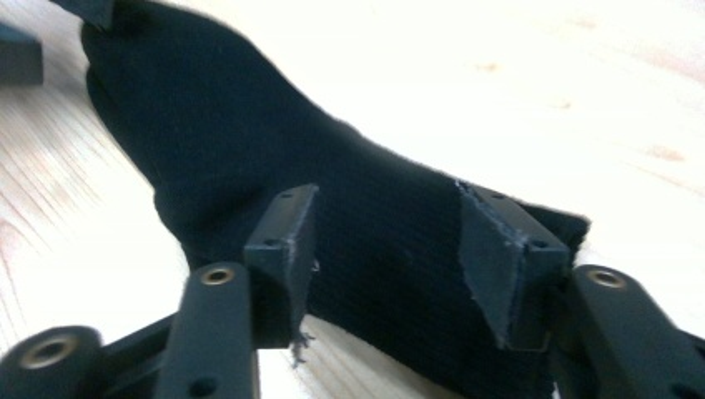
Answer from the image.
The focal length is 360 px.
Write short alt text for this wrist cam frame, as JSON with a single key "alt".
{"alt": "Gripper fingers over a piece of dark fabric on a pale wooden surface"}
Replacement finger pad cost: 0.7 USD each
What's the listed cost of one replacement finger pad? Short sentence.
One replacement finger pad costs 0.7 USD.
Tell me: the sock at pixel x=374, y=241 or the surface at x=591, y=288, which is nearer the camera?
surface at x=591, y=288
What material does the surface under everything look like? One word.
Wood
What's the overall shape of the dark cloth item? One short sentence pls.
It's a long, flat shape with a bend partway along it.
